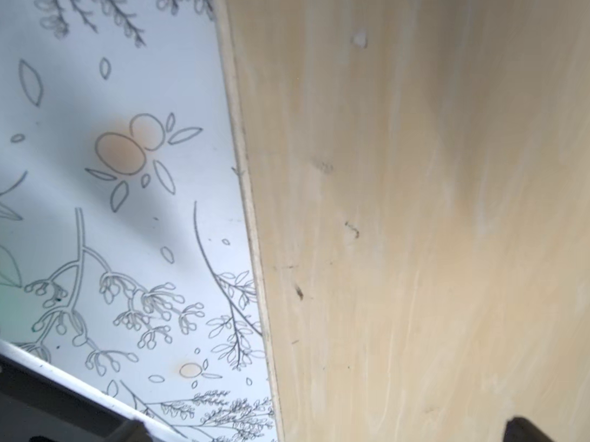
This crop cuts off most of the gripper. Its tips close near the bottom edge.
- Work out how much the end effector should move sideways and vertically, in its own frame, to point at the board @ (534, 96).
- Right 7.2 cm / up 6.9 cm
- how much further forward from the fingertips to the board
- 6.7 cm
